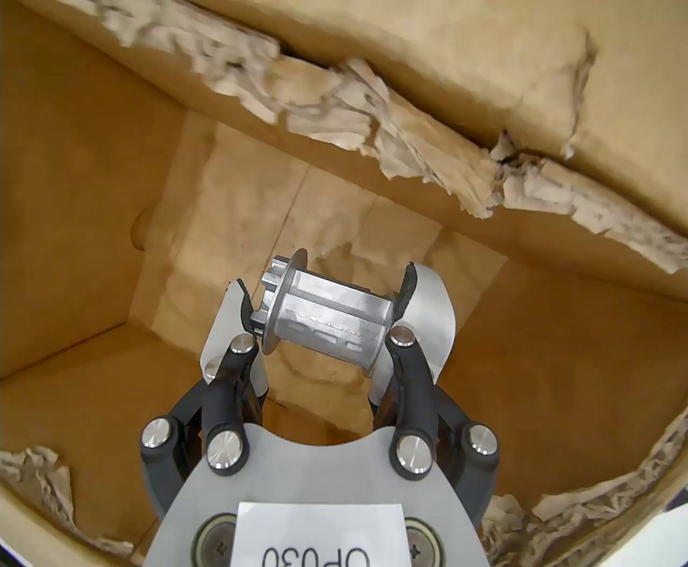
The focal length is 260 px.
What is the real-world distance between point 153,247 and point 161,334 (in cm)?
8.6

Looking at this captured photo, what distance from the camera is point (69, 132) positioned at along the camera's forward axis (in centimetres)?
13.2

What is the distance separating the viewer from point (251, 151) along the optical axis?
0.208m

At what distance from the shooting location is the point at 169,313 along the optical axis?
247 millimetres

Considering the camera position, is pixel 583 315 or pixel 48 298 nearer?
pixel 583 315

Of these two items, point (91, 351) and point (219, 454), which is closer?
point (219, 454)

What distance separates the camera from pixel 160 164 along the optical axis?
0.206 m

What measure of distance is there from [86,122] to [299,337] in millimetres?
171

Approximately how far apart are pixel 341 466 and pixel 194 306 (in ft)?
0.735

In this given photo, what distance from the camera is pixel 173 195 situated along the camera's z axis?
0.727 feet

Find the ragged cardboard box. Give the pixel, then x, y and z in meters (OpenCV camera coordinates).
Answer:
(80, 160), at (-0.144, -0.068, 0.145)

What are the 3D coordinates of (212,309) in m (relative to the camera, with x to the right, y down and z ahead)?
(-0.107, 0.032, 0.242)

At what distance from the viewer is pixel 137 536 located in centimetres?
12.3

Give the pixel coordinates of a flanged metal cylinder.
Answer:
[328,321]

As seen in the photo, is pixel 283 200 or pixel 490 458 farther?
pixel 283 200

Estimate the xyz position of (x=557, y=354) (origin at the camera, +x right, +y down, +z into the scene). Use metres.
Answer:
(0.121, 0.041, 0.125)

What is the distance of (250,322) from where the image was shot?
98mm

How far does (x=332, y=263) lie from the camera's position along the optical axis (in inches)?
8.66

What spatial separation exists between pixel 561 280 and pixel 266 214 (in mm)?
215
